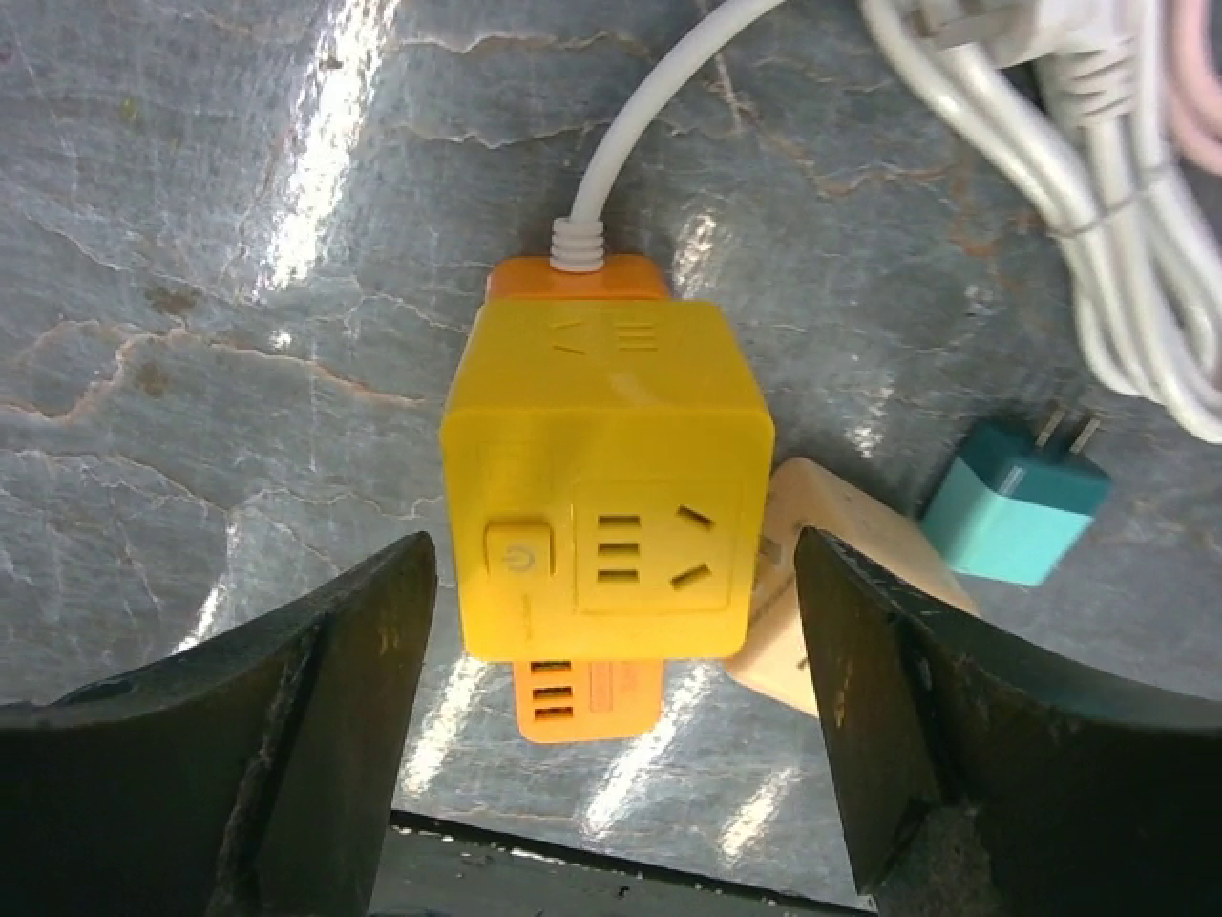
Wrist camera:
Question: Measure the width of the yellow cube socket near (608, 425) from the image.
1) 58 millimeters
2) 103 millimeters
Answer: 1

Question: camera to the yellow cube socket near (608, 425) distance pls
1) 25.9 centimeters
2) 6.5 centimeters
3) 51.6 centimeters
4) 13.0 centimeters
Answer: 4

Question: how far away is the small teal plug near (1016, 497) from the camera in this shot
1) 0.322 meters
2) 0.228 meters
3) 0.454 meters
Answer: 2

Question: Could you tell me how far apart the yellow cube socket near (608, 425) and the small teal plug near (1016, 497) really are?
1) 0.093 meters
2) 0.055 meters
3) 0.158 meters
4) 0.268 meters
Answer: 3

